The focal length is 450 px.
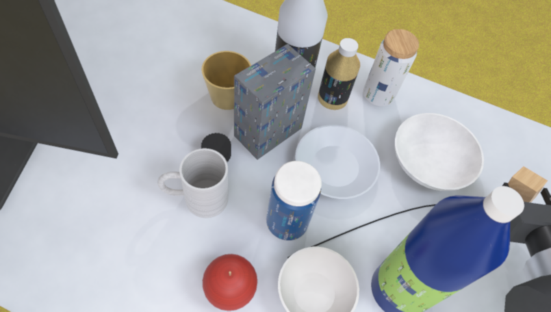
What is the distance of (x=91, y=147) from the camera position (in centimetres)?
58.9

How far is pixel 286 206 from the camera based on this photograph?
0.597 metres

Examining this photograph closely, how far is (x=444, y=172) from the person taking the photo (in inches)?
30.97

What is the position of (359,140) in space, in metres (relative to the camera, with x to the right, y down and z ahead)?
(0.149, -0.028, 0.790)

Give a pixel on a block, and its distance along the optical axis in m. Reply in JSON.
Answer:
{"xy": [527, 184], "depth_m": 0.660}

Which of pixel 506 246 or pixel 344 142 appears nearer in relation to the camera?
pixel 506 246

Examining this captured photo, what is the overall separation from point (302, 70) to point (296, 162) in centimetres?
15.1

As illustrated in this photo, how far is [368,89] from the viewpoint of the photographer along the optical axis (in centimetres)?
83.7

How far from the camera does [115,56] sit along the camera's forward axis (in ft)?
2.842

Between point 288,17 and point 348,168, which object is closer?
point 288,17

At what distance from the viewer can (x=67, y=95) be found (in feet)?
1.621

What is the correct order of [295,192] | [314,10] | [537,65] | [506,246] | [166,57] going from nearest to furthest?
1. [506,246]
2. [295,192]
3. [314,10]
4. [166,57]
5. [537,65]

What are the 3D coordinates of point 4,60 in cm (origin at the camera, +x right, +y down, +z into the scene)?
(-27.9, -9.9, 46.0)

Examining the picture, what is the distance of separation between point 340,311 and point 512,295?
0.726 ft

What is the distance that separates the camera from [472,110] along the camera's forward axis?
34.26 inches

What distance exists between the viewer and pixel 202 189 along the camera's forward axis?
0.627 meters

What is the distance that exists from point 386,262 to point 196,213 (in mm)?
296

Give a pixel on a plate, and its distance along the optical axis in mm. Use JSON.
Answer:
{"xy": [340, 160], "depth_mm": 782}

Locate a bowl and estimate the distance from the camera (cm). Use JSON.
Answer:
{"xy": [438, 152], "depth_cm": 80.8}

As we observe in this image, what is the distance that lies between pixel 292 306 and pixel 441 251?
25.6cm

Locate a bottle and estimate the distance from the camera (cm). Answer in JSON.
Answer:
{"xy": [447, 251], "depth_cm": 45.8}
